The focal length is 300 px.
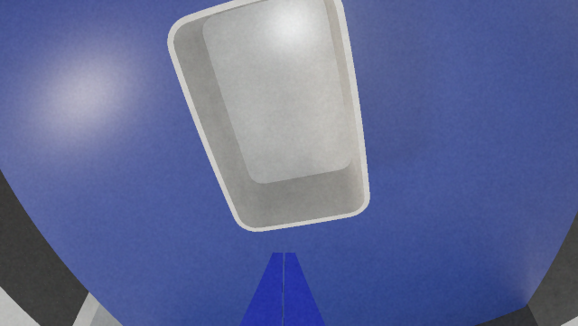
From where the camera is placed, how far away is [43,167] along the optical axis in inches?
14.11

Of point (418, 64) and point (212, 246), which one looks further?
point (212, 246)

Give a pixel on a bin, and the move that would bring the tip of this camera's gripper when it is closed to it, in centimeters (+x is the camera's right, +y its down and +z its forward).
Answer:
(275, 109), offset (-1.2, -9.4, 20.5)

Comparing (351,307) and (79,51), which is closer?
(79,51)

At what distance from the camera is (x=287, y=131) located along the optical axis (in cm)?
32.2

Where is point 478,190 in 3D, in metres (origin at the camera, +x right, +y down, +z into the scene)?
(0.270, 0.039, 0.365)

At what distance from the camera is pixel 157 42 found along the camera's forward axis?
27.3cm

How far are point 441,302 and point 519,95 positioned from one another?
437mm

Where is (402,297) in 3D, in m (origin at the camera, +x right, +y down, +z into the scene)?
(0.214, 0.253, 0.495)

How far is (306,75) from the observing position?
290mm

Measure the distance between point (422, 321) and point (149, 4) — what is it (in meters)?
0.739

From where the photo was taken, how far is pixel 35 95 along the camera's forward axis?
0.977 ft

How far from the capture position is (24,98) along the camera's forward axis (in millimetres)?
299

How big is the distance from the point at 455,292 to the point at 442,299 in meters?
0.031

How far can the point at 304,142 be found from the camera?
329 millimetres

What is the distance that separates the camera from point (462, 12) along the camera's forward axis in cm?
24.8

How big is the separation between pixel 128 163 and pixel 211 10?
0.249 m

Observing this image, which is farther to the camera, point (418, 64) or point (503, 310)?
point (503, 310)
